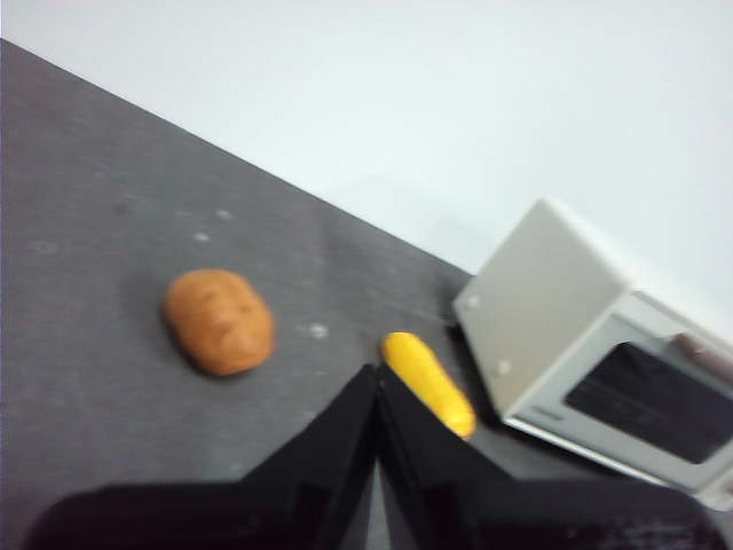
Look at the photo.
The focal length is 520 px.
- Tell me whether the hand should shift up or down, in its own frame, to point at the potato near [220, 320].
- In the end effector's frame, the vertical direction toward the potato near [220, 320] is down.
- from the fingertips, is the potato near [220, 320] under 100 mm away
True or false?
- false
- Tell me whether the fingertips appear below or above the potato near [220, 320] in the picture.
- The fingertips appear below the potato near [220, 320] in the picture.
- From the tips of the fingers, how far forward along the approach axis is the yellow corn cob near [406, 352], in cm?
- 33.4 cm in the pointing direction.
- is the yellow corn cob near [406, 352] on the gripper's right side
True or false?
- true
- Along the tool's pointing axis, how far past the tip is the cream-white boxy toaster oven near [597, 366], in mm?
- The cream-white boxy toaster oven near [597, 366] is 316 mm ahead.
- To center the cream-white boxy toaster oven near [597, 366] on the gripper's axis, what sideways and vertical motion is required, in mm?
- In the end effector's frame, pointing the fingers straight at the cream-white boxy toaster oven near [597, 366] calls for a shift of 203 mm right and 175 mm down.
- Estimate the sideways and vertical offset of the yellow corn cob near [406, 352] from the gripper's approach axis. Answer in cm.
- To line the gripper up with the yellow corn cob near [406, 352] in its own frame, it should move 2.8 cm right and 17.1 cm down.
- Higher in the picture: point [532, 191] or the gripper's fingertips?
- Point [532, 191] is higher in the picture.
